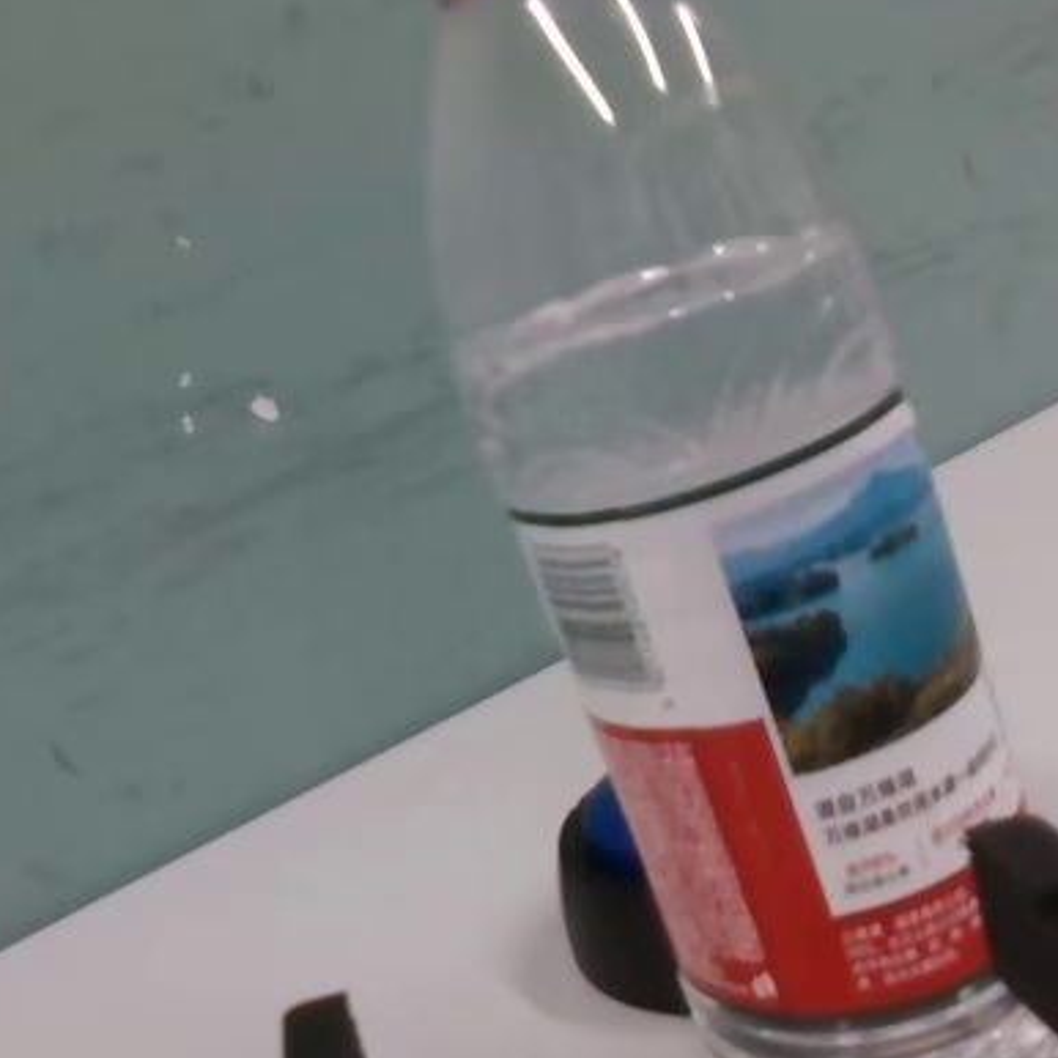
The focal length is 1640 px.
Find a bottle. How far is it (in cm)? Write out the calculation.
Pixel: (692, 412)
Edges: (536, 574), (922, 460)
Span in pixels = sqrt((922 - 536)**2 + (574 - 460)**2) = 402 px
True span ~ 5.9 cm
Distance from the camera = focal length * true span / span in pixels = 1640 * 5.9 / 402 = 24.1 cm
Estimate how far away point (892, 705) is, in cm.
24.5
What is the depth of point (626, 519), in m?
0.243
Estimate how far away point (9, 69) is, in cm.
48.5
